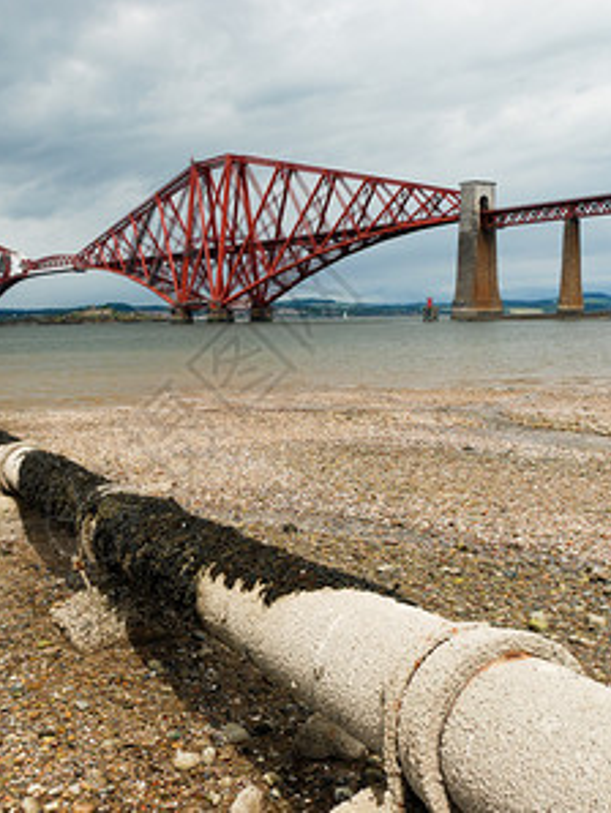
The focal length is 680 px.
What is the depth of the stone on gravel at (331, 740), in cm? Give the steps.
Endpoints: (301, 723), (360, 758)
True span ≈ 31.2 cm
Span in the image = √((360 − 301)² + (758 − 723)²) = 69 px
Distance = focal length × true span ÷ span in the image = 680 × 31.2 ÷ 69 = 307.5 cm
